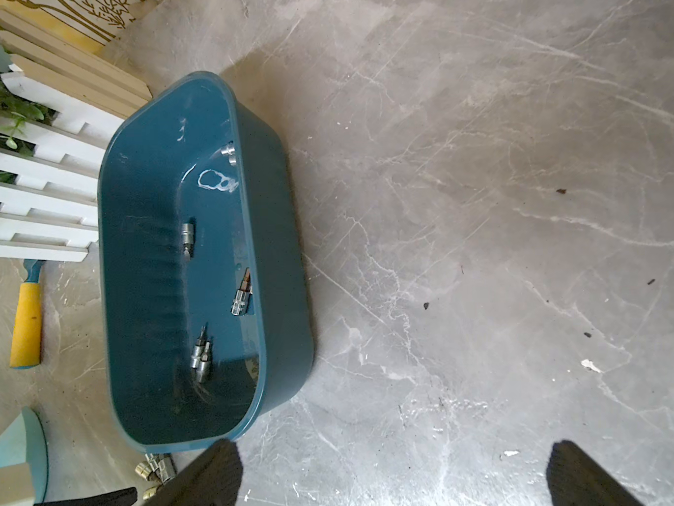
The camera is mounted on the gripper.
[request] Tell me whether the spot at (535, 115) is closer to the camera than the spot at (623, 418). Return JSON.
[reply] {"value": false}
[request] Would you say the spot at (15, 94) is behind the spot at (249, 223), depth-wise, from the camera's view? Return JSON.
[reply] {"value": true}
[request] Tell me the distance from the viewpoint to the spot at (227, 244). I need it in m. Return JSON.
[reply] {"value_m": 0.33}
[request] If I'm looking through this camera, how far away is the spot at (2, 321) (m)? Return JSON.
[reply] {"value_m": 0.56}
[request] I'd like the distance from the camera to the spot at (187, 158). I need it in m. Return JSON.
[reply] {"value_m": 0.35}
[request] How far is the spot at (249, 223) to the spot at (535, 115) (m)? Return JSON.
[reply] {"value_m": 0.19}
